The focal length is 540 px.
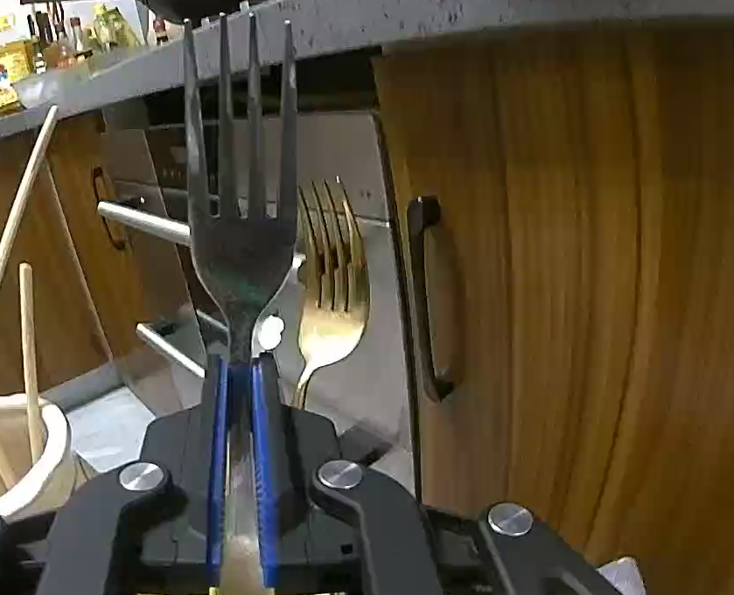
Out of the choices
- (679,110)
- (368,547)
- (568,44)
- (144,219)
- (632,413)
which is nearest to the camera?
(368,547)

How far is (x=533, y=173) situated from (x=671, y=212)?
80 millimetres

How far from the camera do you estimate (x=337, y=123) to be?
1.192ft

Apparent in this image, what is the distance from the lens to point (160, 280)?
0.77 m

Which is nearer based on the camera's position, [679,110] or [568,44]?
[679,110]

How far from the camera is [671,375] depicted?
25.8 cm

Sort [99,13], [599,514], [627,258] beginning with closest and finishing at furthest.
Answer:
[627,258], [599,514], [99,13]

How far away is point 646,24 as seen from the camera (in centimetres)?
18.9

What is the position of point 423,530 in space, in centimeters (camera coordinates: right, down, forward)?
(1.0, 3.4, 7.4)

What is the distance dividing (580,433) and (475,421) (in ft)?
0.30

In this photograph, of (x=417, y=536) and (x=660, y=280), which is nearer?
(x=417, y=536)

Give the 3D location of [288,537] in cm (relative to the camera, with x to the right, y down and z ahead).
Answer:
(-1.0, 3.5, 7.2)

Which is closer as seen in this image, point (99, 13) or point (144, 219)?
point (144, 219)

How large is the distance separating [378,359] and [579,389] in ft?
0.61

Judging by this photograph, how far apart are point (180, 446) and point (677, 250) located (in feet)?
0.79

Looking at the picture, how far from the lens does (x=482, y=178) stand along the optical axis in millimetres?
301

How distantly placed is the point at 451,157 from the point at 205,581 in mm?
282

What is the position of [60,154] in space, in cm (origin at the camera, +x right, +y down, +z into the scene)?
(-69.4, -32.7, 105.9)

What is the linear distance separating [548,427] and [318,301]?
231 mm

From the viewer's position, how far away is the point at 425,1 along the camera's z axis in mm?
238

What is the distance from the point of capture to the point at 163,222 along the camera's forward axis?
1.827ft

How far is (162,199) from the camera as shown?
642mm

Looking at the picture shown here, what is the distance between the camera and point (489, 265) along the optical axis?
32.5 cm
